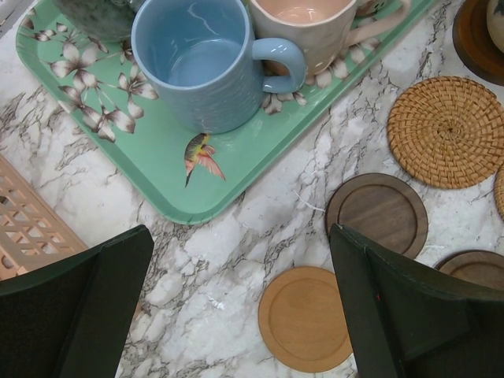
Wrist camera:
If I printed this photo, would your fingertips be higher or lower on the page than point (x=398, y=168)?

The fingertips are lower in the photo.

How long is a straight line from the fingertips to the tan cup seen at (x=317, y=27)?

I'd put it at 16.1 cm.

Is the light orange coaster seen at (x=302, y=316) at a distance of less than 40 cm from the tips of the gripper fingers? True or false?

True

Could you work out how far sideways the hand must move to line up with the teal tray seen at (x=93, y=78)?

Roughly 16.4 cm left.

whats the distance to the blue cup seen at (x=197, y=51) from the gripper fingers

About 22.8 cm from the blue cup seen at (x=197, y=51).

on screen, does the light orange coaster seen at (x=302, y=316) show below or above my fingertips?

In the photo, the light orange coaster seen at (x=302, y=316) is below the fingertips.

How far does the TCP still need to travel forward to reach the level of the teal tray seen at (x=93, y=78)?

Around 22.5 cm forward.

